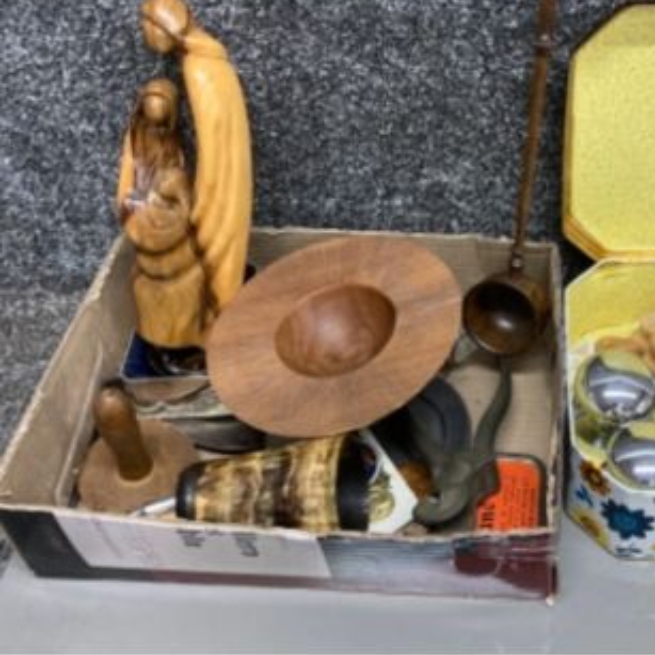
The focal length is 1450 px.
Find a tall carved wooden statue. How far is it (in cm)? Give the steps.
Pixel: (165, 188)
Edges: (182, 346), (186, 5)
Size in the image = sqrt((186 - 182)^2 + (346 - 5)^2) = 341 px
Physical size: about 25.0 cm
Depth = focal length * physical size / size in the image = 1450 * 25.0 / 341 = 106.3 cm
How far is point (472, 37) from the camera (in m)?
1.130
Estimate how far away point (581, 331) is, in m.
1.216
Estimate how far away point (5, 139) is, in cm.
121.6
